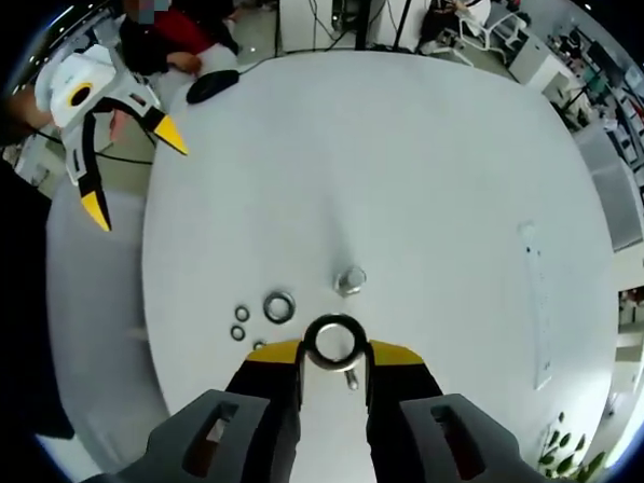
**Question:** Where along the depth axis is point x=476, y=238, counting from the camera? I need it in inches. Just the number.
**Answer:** 10.2

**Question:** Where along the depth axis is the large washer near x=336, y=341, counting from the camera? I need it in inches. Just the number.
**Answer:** 9.1

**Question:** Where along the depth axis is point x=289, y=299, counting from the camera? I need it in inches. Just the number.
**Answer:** 9.6

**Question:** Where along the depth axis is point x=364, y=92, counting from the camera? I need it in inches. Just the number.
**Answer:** 12.8

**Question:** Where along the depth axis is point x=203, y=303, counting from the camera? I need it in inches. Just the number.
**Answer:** 9.5

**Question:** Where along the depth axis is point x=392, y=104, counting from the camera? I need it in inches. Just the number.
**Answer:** 12.6

